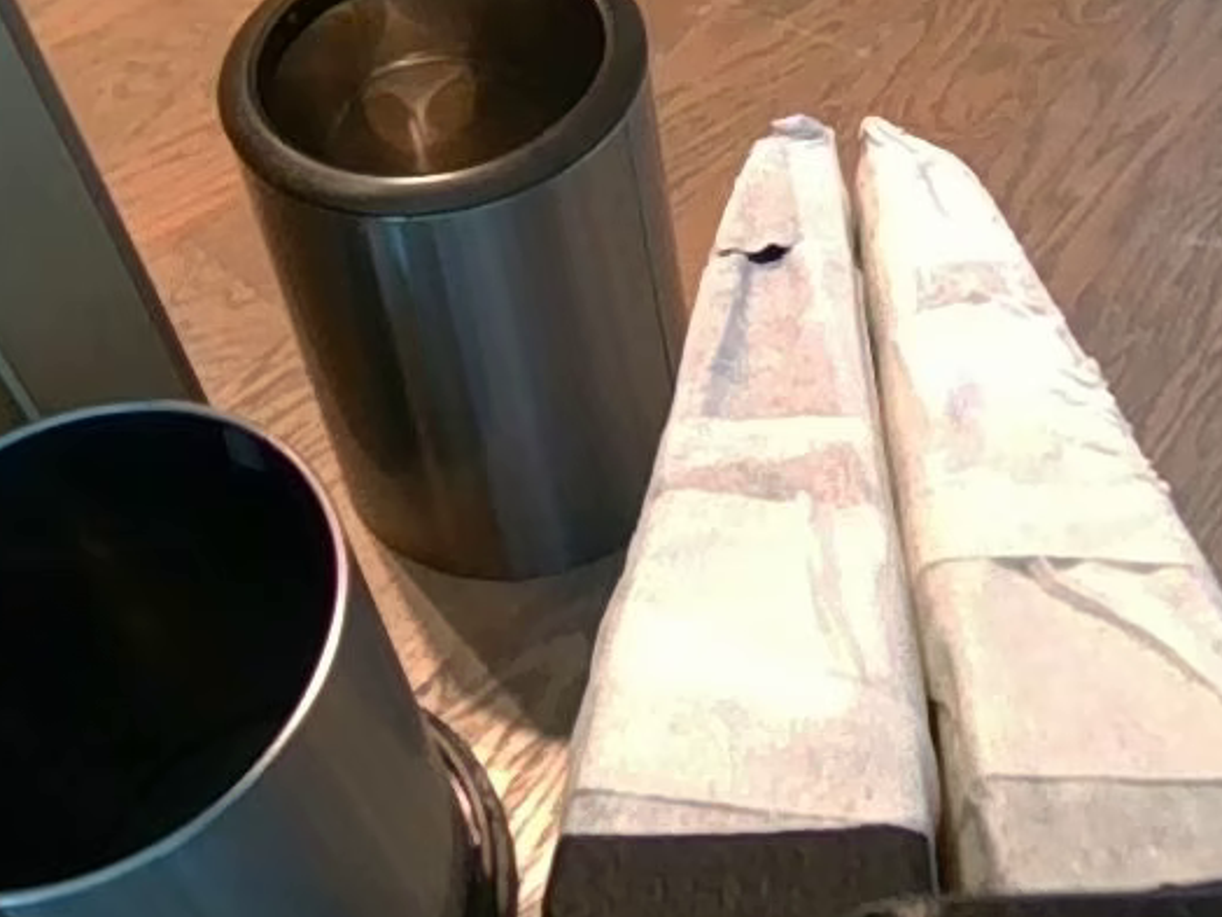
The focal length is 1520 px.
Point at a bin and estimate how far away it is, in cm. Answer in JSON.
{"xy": [446, 232], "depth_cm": 68.7}
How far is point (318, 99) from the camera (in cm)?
77.1
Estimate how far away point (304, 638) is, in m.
0.70
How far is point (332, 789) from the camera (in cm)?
55.3
